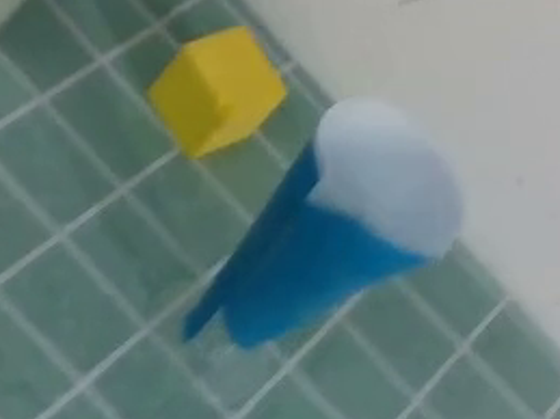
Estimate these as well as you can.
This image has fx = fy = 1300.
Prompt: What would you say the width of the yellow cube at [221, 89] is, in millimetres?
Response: 51 millimetres

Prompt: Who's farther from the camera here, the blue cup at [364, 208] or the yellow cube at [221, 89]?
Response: the yellow cube

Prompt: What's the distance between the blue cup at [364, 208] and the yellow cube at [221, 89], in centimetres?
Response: 14.7 centimetres

